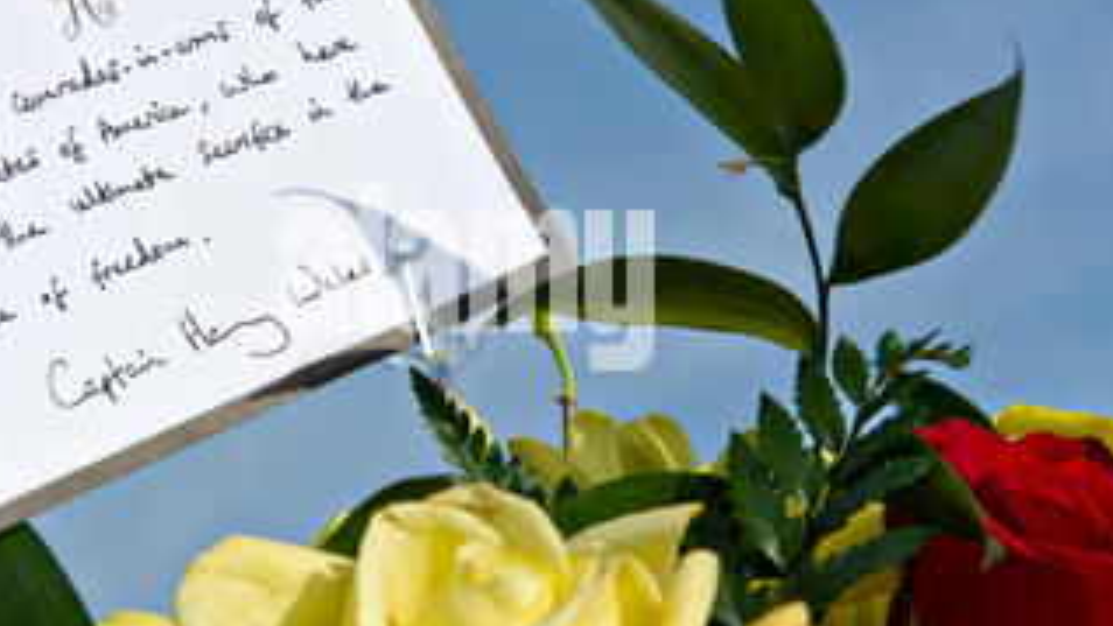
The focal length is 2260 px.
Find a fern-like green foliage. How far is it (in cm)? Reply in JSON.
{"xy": [827, 480], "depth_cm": 39.9}
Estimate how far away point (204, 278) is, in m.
0.41
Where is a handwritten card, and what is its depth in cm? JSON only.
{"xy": [145, 159], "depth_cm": 42.0}
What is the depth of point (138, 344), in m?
0.41
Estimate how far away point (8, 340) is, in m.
0.40
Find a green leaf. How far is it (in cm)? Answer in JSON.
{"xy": [673, 299], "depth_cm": 43.6}
